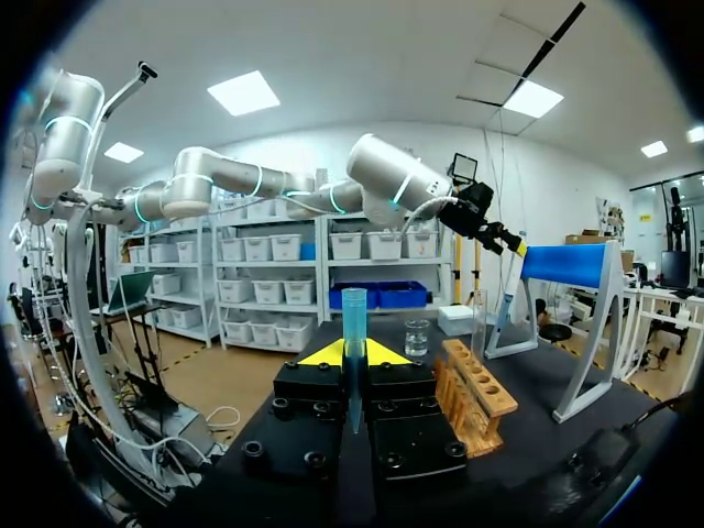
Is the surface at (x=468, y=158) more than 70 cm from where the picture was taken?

Yes.

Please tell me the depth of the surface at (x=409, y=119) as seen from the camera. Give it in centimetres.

242.2 cm.

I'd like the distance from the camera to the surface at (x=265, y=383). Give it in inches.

61.5 in.

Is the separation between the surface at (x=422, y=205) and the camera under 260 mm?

No.

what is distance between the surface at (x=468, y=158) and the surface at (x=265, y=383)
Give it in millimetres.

2494 mm.

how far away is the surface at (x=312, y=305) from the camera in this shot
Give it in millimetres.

2096 mm.

